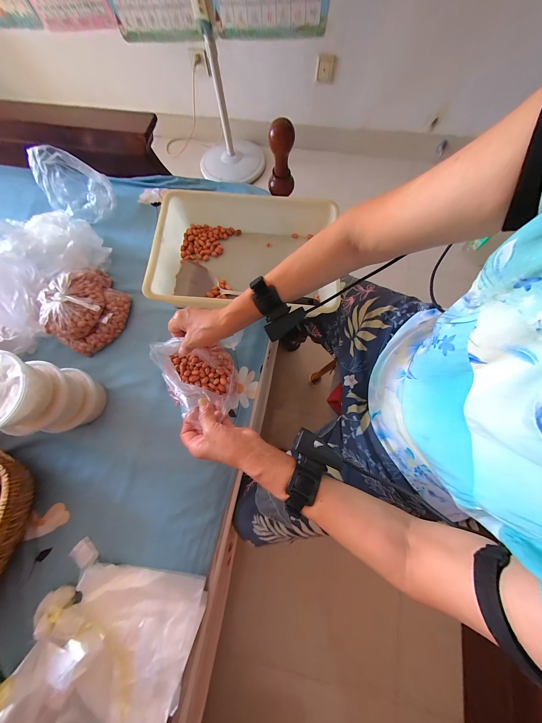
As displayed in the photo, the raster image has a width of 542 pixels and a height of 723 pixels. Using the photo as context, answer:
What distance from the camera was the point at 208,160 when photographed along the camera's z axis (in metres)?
1.33

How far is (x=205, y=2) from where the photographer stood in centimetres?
83.0

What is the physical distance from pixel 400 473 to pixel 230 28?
5.827 feet

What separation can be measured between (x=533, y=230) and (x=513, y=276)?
31 millimetres

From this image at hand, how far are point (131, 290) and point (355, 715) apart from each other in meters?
1.80

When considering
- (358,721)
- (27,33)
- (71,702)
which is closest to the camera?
(71,702)

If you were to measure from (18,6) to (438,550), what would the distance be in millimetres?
2374

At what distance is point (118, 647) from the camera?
1.156 feet

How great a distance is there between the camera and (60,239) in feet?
1.65

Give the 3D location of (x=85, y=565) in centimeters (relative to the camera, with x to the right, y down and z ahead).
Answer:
(-31.2, 34.3, 38.7)

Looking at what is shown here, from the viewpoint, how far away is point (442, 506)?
338 mm

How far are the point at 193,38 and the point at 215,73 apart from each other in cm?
28.5

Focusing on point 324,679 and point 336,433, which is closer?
point 336,433

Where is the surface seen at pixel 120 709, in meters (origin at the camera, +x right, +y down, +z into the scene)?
(-0.216, 0.500, 0.331)

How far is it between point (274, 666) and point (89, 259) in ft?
5.55

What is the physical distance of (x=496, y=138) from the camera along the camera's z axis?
6.48 inches

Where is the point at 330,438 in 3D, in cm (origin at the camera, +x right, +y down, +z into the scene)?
(11.9, 15.3, 45.9)

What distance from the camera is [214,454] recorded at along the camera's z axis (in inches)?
12.55

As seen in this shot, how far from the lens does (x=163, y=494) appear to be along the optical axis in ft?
1.39

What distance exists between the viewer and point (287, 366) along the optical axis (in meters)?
1.01

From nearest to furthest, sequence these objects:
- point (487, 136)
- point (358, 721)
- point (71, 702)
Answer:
point (487, 136) < point (71, 702) < point (358, 721)

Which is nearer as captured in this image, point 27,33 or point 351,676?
point 351,676

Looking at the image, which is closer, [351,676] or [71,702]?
[71,702]
